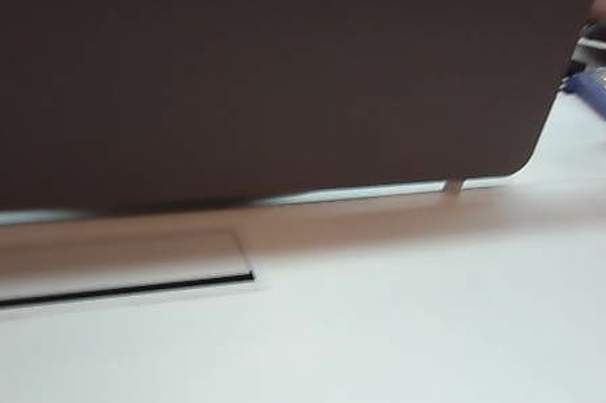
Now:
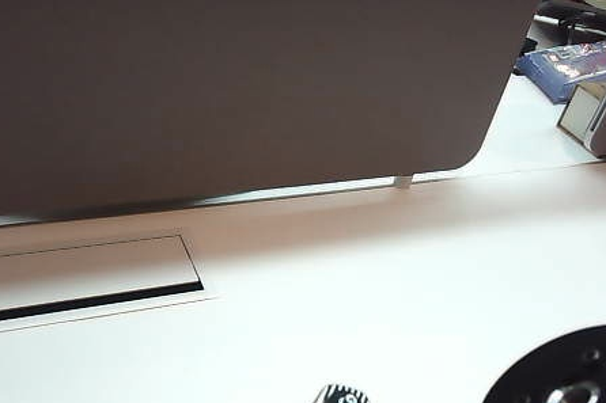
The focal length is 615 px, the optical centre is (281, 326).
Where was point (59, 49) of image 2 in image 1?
[125, 43]
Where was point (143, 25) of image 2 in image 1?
[206, 20]
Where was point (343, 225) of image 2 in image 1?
[393, 227]
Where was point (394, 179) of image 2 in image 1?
[445, 184]
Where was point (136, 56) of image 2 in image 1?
[198, 51]
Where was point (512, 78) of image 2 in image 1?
[562, 96]
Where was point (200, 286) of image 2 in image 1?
[251, 279]
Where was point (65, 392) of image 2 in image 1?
[120, 371]
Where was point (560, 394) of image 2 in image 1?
moved
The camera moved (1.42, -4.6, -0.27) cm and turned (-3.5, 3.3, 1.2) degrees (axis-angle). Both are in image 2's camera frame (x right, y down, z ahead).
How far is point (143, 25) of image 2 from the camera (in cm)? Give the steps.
In image 1: (206, 20)
Lens distortion: small
Without the rotation = (206, 20) rotated by (3.5, -3.3, -1.2) degrees = (160, -29)
Shift in y = -29 - 25 = -54 px
Pixels from centre = -29 - 326 = -355 px
Depth = (focal length · move down - pixels from centre · move ahead) / shift = (615 · (-4.6) - (-355) · (-0.27)) / (-54) = (-2829 - 95.85) / (-54) = -2924.85 / (-54) = 54.2 cm
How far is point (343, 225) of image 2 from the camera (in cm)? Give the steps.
In image 1: (393, 227)
Lens distortion: small
Without the rotation = (393, 227) rotated by (3.5, -3.3, -1.2) degrees = (355, 187)
Shift in y = 187 - 225 = -38 px
Pixels from centre = 187 - 326 = -139 px
Depth = (focal length · move down - pixels from centre · move ahead) / shift = (615 · (-4.6) - (-139) · (-0.27)) / (-38) = (-2829 - 37.53) / (-38) = -2866.53 / (-38) = 75.4 cm
